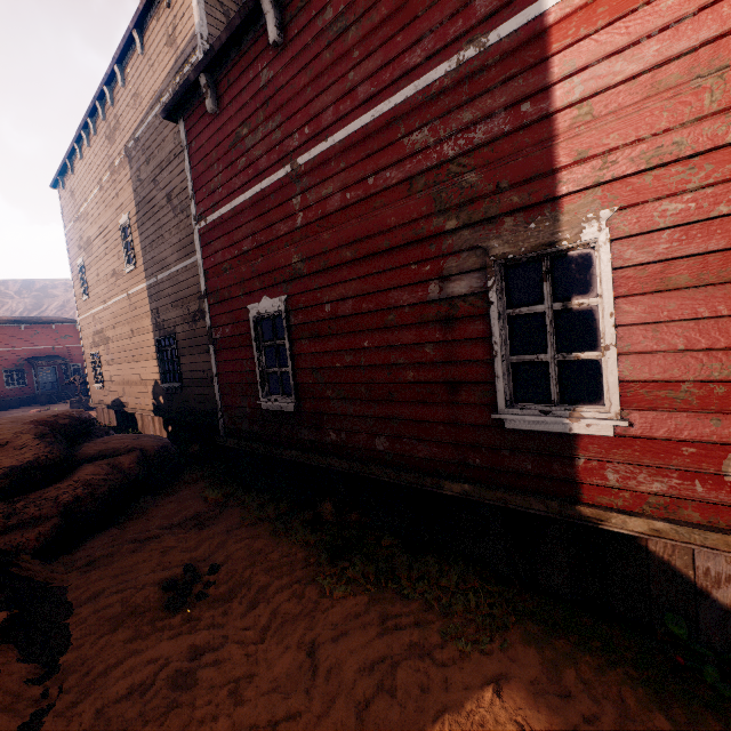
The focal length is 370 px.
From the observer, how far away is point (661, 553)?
2861 mm

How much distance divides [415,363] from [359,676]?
2.78m

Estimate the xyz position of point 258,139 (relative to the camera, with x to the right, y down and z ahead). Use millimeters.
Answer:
(-1560, -3296, 5340)

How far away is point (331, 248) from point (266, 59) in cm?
290

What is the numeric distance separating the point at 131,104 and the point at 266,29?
802 centimetres

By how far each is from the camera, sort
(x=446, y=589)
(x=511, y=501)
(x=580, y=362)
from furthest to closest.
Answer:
(x=580, y=362) → (x=446, y=589) → (x=511, y=501)

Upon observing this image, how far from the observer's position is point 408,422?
4.19m

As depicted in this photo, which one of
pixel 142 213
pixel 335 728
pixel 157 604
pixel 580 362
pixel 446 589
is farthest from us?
pixel 580 362

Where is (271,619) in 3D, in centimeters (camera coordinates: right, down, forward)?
(-91, 246, 354)

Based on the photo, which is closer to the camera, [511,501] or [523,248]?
[523,248]

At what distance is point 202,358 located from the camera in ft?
30.6

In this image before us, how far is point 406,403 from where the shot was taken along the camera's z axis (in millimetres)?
4180

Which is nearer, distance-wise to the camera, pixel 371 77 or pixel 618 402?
pixel 618 402

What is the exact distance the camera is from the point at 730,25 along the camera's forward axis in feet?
7.30

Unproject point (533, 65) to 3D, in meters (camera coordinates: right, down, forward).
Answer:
(1.36, -2.41, 2.94)

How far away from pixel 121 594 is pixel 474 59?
653 cm

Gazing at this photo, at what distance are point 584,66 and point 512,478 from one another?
338 cm

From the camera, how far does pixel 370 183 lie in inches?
163

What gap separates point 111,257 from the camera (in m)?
13.1

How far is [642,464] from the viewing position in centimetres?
277

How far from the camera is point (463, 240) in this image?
350 cm

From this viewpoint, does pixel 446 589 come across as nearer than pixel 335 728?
No

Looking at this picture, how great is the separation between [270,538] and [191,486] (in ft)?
11.0
